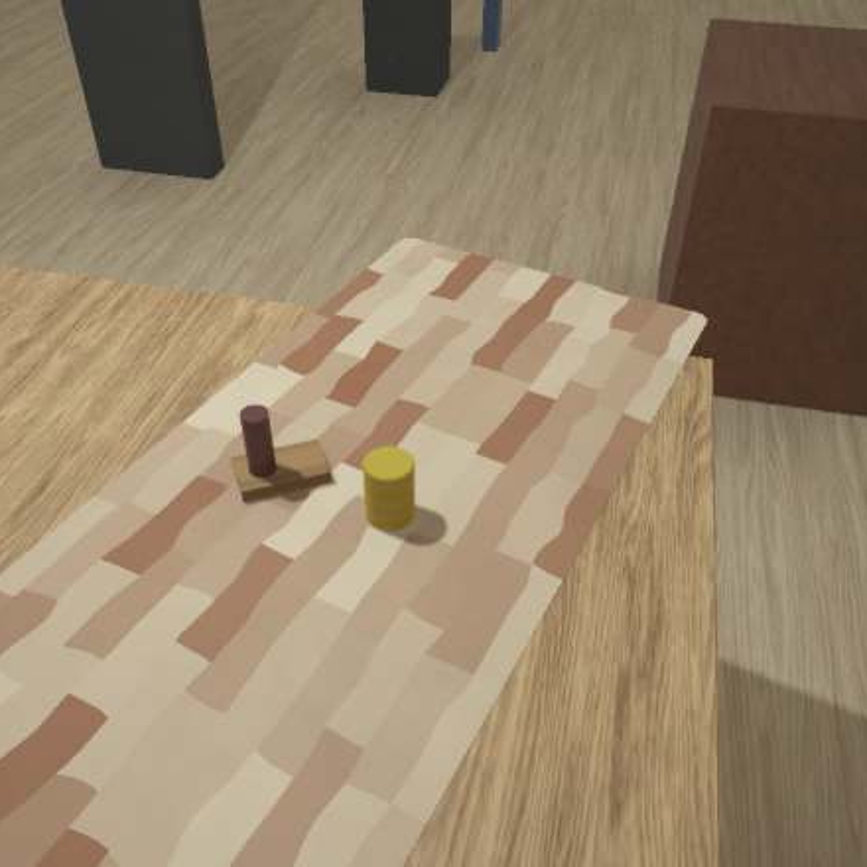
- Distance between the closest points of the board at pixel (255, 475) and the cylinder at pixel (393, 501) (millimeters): 36
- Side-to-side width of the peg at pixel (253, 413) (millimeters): 19
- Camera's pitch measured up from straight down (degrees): 51
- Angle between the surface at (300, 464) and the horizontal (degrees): 0
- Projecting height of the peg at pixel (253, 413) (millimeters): 49
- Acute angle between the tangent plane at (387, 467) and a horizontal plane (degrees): 1
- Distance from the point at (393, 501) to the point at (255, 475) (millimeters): 106
